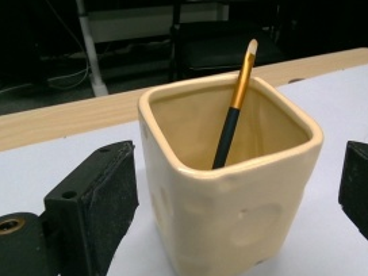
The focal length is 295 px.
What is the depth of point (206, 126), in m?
0.20
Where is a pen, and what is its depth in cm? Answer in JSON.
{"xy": [236, 111], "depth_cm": 19.0}
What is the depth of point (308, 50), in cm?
143.6
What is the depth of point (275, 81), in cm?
46.6
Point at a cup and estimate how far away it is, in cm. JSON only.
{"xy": [231, 200], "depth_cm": 13.5}
